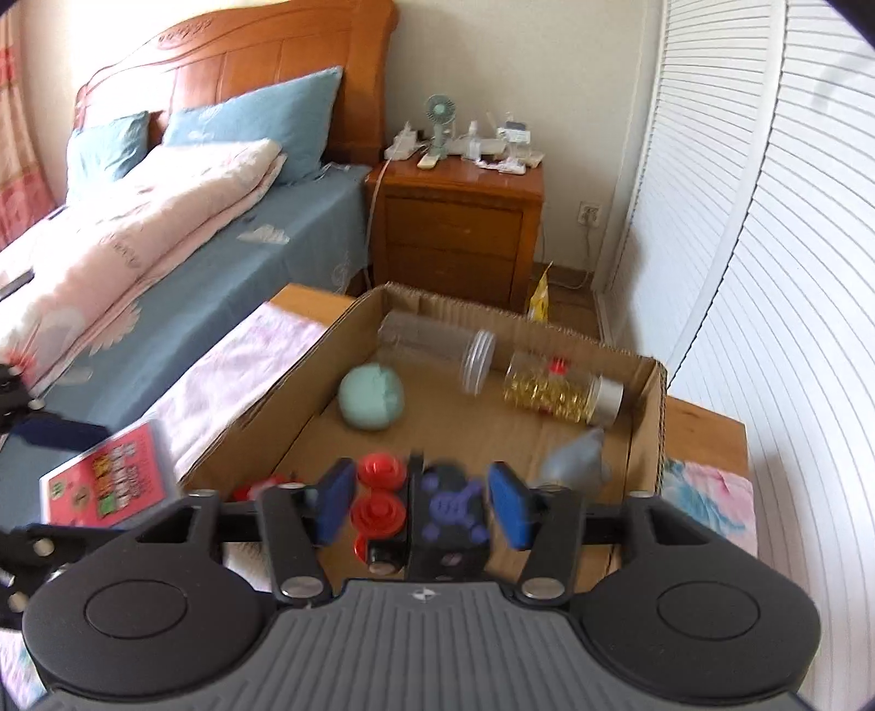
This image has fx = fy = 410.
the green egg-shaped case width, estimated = 2.0 inches
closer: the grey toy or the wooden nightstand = the grey toy
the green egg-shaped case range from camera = 11.8 inches
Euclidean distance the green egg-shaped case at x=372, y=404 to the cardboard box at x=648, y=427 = 8.0 inches
